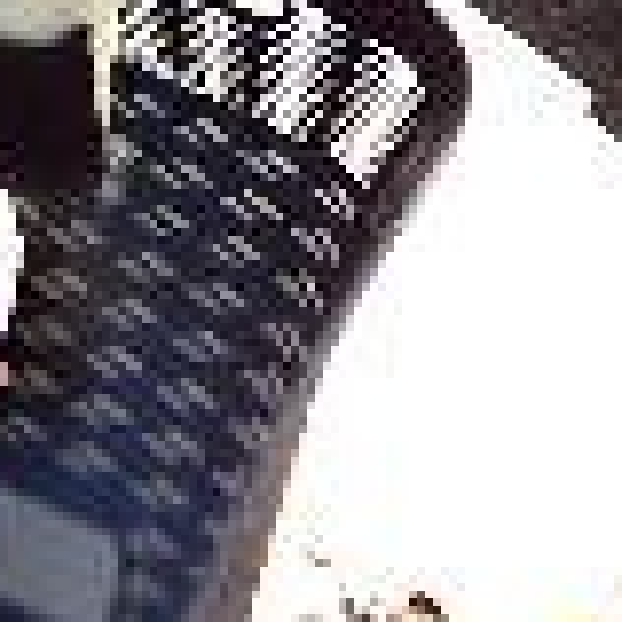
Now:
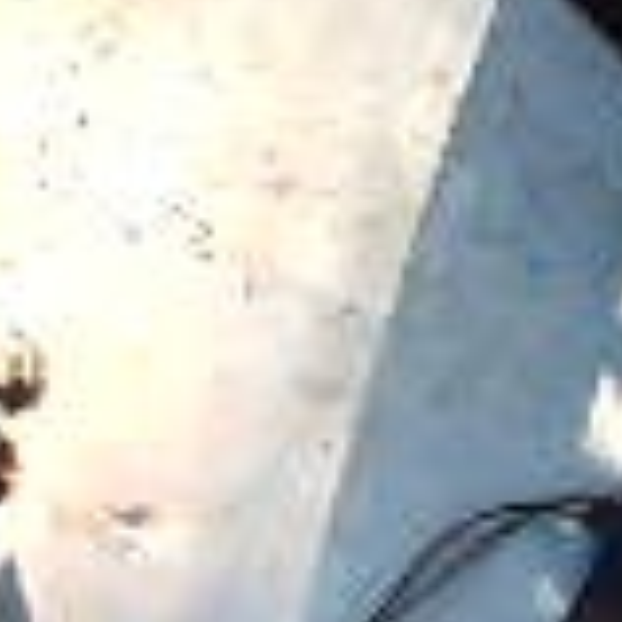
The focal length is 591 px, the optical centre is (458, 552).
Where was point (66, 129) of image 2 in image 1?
[492, 561]
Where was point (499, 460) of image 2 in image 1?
out of view
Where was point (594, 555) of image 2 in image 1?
out of view
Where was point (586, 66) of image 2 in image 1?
out of view
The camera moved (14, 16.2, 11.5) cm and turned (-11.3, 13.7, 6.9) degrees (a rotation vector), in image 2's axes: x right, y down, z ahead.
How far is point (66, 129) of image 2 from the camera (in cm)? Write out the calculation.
Match in image 1: (492, 561)
Lens distortion: too large to triangulate
Estimated depth ≈ 23.1 cm
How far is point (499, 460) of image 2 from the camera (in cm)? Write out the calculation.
Match in image 1: out of view, so can't triangulate
Estimated depth ≈ 44.7 cm
